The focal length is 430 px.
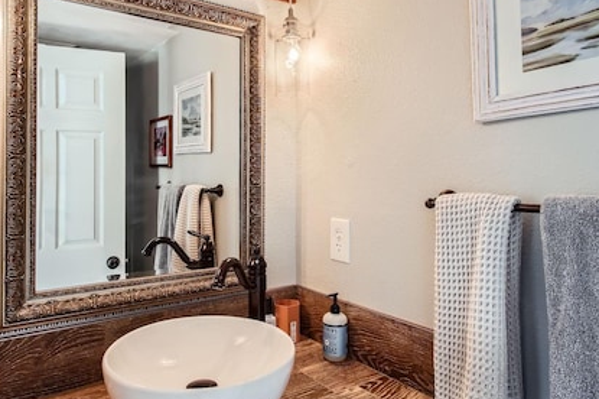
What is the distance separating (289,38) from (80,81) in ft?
2.03

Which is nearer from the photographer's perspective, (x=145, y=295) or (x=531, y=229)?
(x=531, y=229)

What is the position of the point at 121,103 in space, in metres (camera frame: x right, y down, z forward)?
(-0.47, -0.25, 1.11)

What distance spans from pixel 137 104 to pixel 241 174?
14.7 inches

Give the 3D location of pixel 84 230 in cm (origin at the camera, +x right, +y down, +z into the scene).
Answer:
(-54, 8, 107)

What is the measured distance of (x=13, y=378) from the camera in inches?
38.8

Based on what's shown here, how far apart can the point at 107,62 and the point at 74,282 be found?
1.85ft

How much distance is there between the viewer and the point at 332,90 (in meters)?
1.34

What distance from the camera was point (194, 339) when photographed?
114 cm

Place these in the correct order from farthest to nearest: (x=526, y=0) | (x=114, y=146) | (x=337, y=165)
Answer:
(x=337, y=165), (x=114, y=146), (x=526, y=0)

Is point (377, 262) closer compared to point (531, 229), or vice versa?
point (531, 229)

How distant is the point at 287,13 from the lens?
1.41 meters

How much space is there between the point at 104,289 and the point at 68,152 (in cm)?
36

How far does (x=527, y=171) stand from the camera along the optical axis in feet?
3.02

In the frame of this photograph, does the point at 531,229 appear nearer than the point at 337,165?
Yes

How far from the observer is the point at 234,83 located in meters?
1.33

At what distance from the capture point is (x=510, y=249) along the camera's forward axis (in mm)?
893

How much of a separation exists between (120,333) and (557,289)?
3.23 ft

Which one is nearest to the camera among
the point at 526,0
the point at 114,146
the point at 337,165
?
the point at 526,0

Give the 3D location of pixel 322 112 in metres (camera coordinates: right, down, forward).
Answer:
(0.07, -0.28, 1.38)

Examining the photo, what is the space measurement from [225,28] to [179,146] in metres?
0.40

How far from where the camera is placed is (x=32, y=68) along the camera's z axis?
97 centimetres

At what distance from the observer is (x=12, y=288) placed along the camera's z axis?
970mm
